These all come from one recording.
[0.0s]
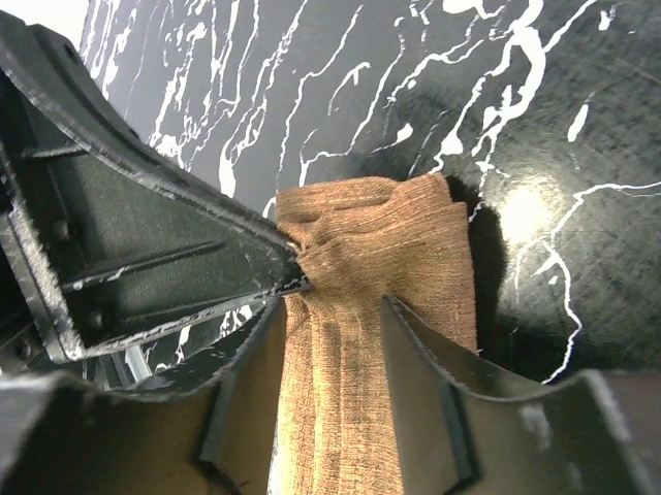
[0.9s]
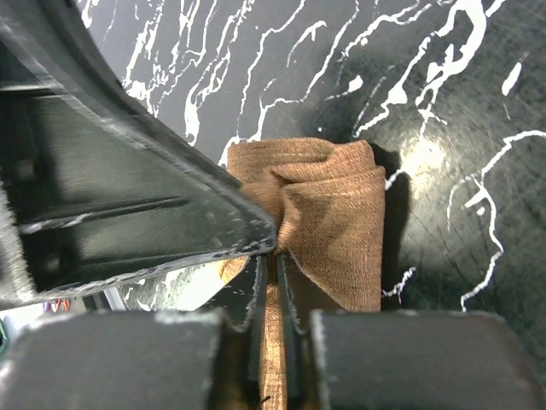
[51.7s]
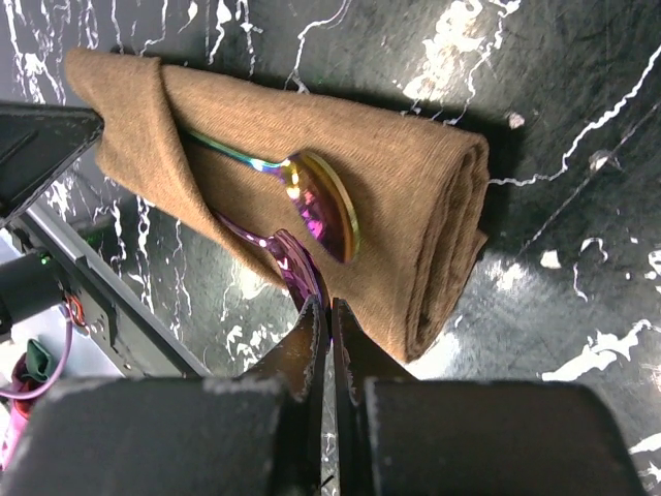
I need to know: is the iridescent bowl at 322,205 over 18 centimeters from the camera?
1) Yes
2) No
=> 2
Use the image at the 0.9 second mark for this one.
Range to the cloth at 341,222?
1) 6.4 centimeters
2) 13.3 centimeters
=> 2
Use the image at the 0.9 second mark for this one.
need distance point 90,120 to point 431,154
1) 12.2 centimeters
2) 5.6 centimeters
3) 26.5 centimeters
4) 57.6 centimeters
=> 1
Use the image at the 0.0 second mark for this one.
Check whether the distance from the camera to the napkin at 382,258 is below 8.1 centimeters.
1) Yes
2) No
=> 2
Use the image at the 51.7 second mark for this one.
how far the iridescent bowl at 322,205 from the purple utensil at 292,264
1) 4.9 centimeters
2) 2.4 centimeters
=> 2
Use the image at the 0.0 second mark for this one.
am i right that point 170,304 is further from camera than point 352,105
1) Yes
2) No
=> 2
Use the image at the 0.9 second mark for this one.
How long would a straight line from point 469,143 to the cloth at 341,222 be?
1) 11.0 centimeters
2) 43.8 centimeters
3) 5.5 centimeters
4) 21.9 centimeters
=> 3
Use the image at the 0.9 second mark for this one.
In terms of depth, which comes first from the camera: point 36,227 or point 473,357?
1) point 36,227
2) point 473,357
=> 2
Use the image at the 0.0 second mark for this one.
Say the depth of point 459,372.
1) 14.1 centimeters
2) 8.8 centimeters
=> 2
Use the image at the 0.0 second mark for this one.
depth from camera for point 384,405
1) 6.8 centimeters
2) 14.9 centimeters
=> 2
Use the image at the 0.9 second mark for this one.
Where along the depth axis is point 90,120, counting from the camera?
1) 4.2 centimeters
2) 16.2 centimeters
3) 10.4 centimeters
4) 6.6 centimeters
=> 3
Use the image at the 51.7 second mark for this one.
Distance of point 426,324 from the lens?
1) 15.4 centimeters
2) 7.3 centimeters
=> 1
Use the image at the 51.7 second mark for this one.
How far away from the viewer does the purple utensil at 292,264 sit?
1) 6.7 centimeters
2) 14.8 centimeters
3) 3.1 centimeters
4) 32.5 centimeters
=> 2
